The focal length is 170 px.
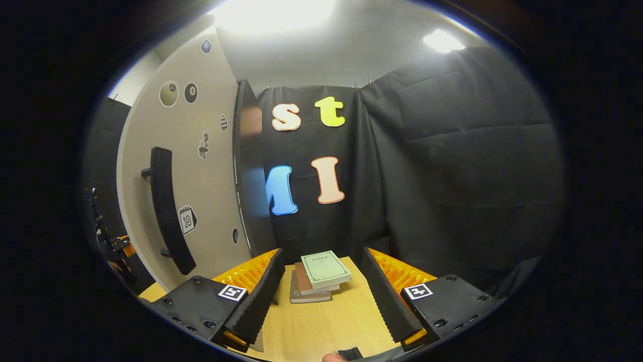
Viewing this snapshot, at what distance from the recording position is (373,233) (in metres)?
0.933

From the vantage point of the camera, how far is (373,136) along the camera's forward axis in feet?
3.082

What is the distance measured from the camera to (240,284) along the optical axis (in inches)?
3.08

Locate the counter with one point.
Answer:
(326, 327)

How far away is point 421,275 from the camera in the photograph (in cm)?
8.3

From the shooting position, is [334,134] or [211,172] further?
[334,134]

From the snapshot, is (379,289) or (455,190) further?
(455,190)

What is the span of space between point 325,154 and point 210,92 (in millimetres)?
780

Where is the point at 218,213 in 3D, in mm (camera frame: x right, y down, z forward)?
(-207, 66, 268)

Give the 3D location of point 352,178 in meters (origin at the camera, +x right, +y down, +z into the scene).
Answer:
(0.187, -0.042, 0.978)

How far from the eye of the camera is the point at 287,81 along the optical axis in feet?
3.178

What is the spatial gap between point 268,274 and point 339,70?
5.271 ft

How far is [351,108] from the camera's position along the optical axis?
1020 mm

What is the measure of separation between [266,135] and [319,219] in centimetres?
65.1

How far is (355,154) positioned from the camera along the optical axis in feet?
3.239

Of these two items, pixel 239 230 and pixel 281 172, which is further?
pixel 281 172

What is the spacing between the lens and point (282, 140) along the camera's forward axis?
907mm

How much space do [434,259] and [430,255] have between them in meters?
0.035
